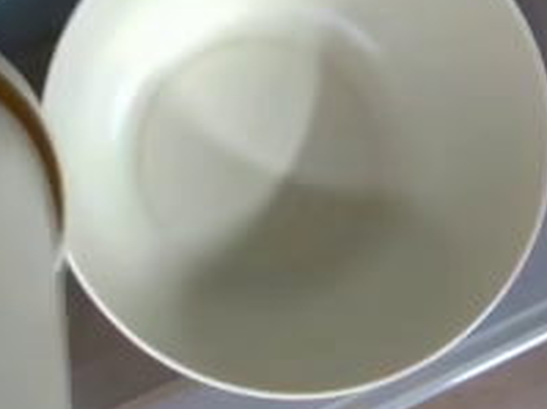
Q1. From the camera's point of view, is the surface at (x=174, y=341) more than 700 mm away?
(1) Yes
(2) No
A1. (2) No

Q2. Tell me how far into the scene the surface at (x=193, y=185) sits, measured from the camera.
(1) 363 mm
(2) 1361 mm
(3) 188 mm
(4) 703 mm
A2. (1) 363 mm

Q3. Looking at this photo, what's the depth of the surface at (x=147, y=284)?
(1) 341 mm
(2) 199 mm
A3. (1) 341 mm

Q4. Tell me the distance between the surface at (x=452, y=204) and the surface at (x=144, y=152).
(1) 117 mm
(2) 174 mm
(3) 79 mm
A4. (1) 117 mm

